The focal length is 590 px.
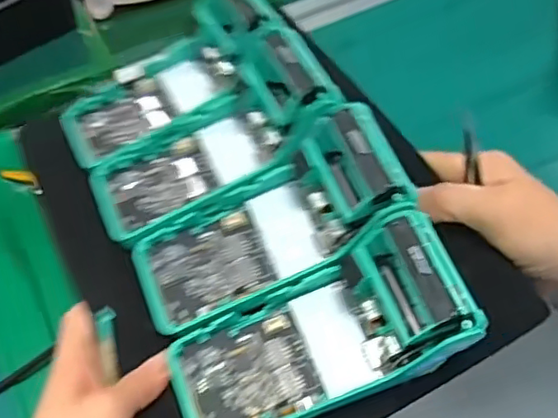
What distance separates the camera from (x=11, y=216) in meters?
0.477

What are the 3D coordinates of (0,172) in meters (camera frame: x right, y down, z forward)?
(-0.237, -0.030, 0.494)

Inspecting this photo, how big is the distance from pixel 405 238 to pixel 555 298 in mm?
125

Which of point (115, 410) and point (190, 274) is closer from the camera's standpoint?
point (115, 410)

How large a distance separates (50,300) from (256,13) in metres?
0.259

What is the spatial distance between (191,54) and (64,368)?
0.905ft

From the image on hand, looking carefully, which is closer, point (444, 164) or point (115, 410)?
point (115, 410)

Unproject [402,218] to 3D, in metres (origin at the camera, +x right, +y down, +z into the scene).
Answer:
(0.065, 0.007, 0.324)

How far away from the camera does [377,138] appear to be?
1.156 feet

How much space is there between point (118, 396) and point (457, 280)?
0.663ft

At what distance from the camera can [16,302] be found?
43.8 centimetres

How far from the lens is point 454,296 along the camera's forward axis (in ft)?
0.983

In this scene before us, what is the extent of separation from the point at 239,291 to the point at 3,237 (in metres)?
0.221

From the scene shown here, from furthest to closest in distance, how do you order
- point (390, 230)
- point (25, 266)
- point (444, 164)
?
point (25, 266), point (444, 164), point (390, 230)

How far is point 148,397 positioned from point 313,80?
0.221m

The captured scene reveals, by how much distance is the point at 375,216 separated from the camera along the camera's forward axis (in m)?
0.338

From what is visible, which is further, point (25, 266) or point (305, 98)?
point (25, 266)

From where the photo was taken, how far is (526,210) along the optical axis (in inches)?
13.52

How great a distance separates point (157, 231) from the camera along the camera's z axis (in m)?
0.402

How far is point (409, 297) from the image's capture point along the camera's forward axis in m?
0.314

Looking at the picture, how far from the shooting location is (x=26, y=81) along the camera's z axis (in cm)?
55.0

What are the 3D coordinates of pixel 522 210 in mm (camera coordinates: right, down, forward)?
(134, 3, 344)

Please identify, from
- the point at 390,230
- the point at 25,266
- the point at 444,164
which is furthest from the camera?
the point at 25,266
